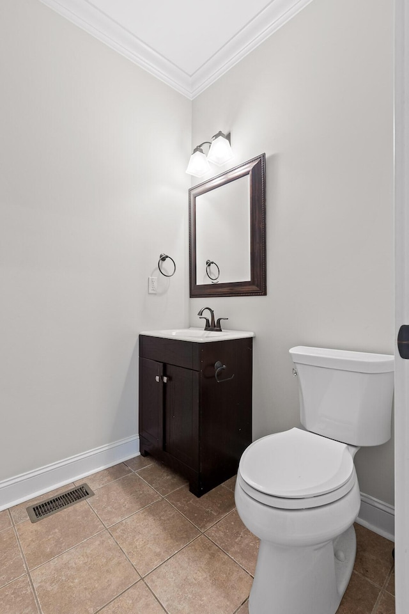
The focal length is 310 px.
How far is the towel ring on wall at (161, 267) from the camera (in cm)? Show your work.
Edges: (166, 254), (166, 277)
True span: about 16.1 cm
Span in the image = 277 - 254 = 23 px
Depth = focal length * true span / span in the image = 310 * 16.1 / 23 = 217.0 cm
